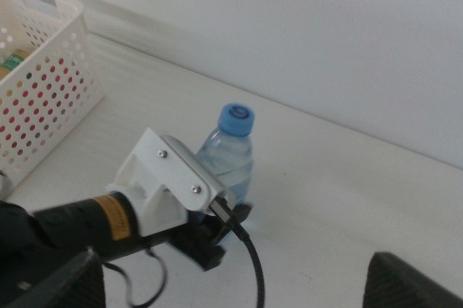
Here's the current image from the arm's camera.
1. What does the blue cap at pixel (x=236, y=118) measure across (mm)? Answer in JSON.
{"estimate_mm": 28}
